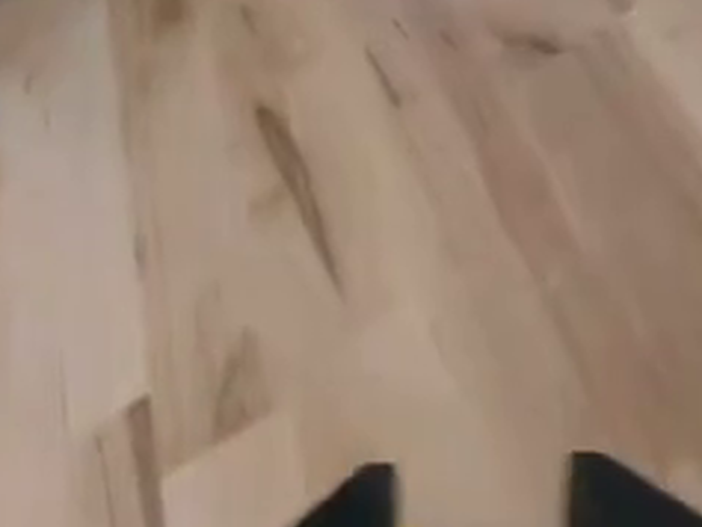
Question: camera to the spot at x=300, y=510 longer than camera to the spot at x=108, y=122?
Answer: no

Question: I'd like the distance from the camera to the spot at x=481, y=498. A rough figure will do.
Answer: 213 mm

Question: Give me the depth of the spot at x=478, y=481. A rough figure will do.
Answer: 215 mm

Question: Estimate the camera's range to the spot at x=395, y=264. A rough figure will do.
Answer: 265 mm

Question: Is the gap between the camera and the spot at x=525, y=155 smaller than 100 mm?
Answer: no

